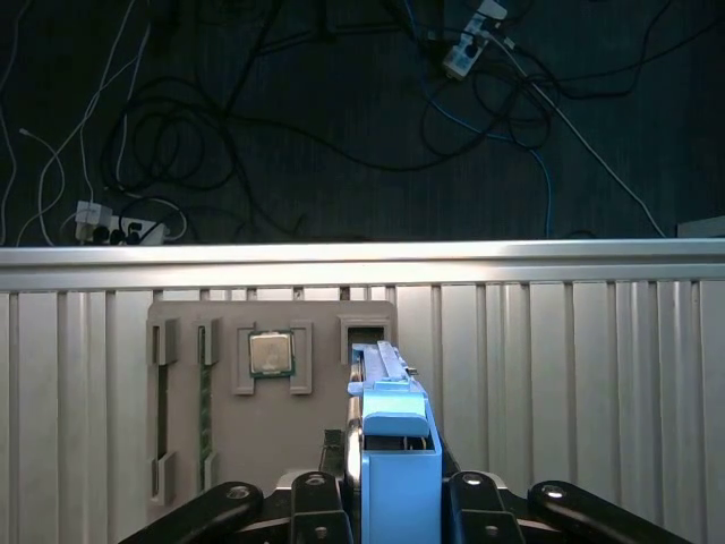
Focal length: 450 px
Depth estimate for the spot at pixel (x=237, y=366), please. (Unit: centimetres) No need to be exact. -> Roughly 36 cm.
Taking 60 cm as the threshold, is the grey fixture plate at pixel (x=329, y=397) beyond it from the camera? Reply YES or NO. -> NO.
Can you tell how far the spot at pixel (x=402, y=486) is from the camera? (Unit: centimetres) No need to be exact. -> Roughly 11 cm.
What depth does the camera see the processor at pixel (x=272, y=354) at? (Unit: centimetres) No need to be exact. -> Roughly 36 cm.
